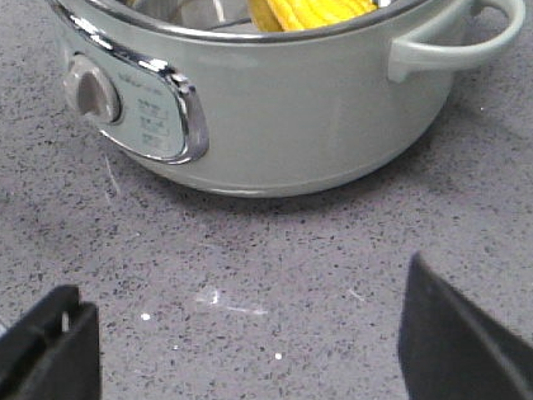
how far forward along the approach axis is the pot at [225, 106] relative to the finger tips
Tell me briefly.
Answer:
I'd say 0.188 metres.
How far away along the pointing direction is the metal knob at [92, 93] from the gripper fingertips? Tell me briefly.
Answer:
Roughly 0.218 metres.
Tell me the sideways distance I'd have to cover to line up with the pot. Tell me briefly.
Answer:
About 0.008 metres left, I think.
